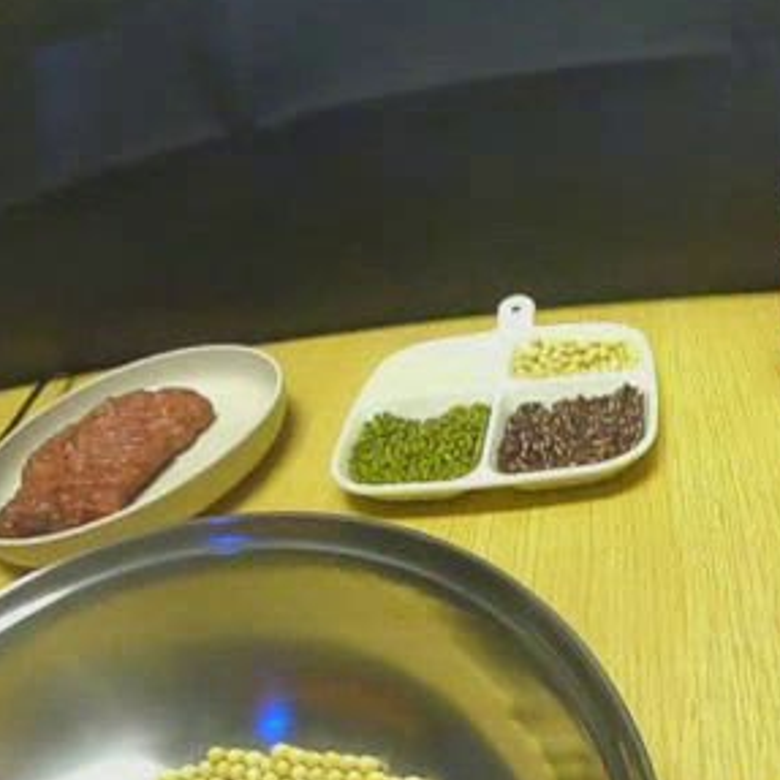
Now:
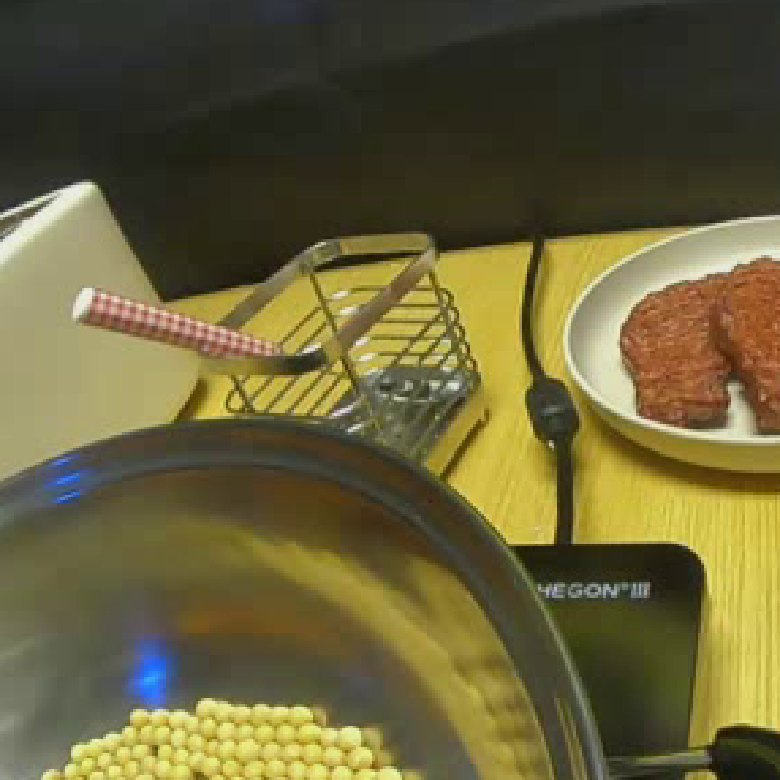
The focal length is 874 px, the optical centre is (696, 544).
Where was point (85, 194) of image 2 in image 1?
out of view
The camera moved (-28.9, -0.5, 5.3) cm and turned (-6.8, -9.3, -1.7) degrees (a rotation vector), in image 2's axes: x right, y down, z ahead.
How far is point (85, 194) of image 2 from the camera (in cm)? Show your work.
Match in image 1: out of view, so can't triangulate
Depth by eye ≈ 33.4 cm
